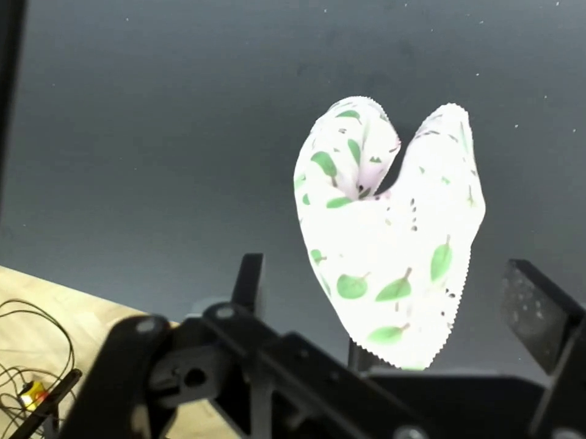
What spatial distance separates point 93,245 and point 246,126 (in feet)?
0.82

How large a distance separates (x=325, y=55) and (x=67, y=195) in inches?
13.13

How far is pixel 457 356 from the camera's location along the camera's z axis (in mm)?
497

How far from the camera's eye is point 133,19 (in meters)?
0.41

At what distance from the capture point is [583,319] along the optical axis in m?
0.12

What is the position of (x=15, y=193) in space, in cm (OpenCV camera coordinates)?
(-32.5, -3.0, 53.2)

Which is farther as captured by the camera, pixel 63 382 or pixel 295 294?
pixel 63 382

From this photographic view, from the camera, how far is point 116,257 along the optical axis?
21.27 inches

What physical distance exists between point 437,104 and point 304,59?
0.12 meters

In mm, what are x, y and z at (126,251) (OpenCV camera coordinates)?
(-197, 38, 533)

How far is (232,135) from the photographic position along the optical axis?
0.44 metres

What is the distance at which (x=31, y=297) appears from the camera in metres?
1.73

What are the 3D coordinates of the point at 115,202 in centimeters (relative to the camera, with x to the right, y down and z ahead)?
(-19.9, -1.9, 50.5)

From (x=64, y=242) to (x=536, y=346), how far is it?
0.54 m

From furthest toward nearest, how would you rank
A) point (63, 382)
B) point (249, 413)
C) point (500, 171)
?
point (63, 382) → point (500, 171) → point (249, 413)

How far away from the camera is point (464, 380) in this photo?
94 mm

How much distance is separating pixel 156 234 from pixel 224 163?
126 millimetres

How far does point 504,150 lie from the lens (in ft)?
1.29

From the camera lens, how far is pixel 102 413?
82mm

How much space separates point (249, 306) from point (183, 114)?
0.35m

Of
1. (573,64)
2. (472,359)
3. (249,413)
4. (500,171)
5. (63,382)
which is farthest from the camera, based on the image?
(63,382)

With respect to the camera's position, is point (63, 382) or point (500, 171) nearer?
point (500, 171)

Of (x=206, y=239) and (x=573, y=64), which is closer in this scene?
(x=573, y=64)
